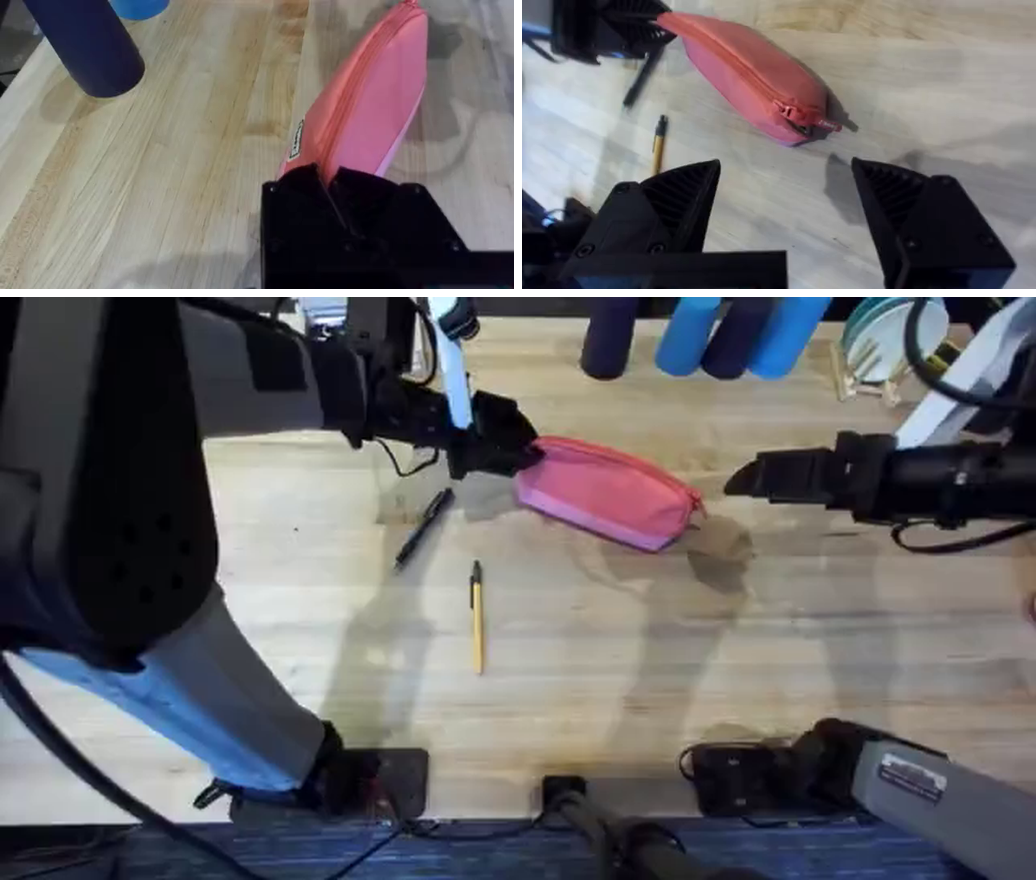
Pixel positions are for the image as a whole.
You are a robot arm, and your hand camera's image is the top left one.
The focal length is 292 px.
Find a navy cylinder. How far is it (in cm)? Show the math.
Position in the image: (88, 44)
Edges: (58, 56), (118, 18)
Size in pixels = sqrt((118 - 58)^2 + (56 - 18)^2) = 71 px
Physical size: about 6.7 cm
Distance = focal length * physical size / size in pixels = 292 * 6.7 / 71 = 27.6 cm
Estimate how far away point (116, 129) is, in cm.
30.2
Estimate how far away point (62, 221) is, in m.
0.259
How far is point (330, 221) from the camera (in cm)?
12.3
